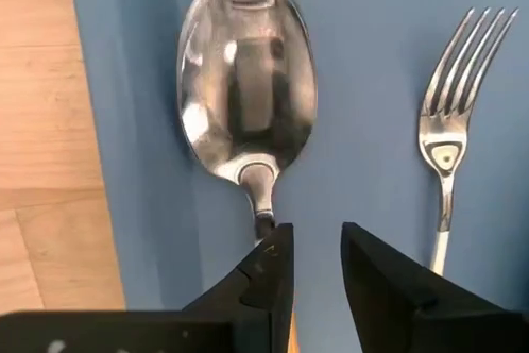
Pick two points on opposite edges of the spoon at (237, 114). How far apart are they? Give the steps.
Actual size ≈ 4.5 cm
Edge pixels: (180, 114), (316, 114)
Size in the image = 316 − 180 = 136 px
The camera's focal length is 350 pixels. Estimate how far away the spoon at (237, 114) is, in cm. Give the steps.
Depth = focal length × actual size / size in the image = 350 × 4.5 / 136 = 11.6 cm
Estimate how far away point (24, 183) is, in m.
0.105
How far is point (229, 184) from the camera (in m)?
0.124
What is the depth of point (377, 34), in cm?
12.2
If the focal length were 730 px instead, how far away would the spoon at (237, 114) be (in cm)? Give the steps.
Depth = focal length × actual size / size in the image = 730 × 4.5 / 136 = 24.2 cm
